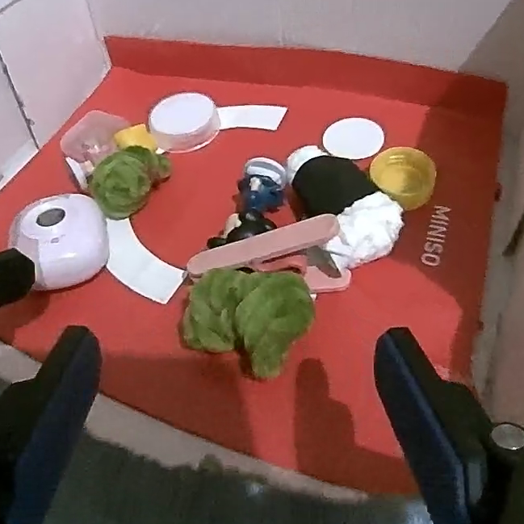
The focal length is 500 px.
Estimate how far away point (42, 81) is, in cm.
28.8
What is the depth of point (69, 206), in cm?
21.4
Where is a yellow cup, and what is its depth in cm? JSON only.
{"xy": [401, 170], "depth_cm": 21.7}
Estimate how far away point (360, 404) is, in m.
0.155
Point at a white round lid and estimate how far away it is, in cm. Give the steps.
Location: (352, 137)
Edge pixels: (322, 138), (384, 138)
Size in pixels = 384 - 322 = 62 px
True size ≈ 3.3 cm
Depth = focal length * true size / size in pixels = 500 * 3.3 / 62 = 26.6 cm
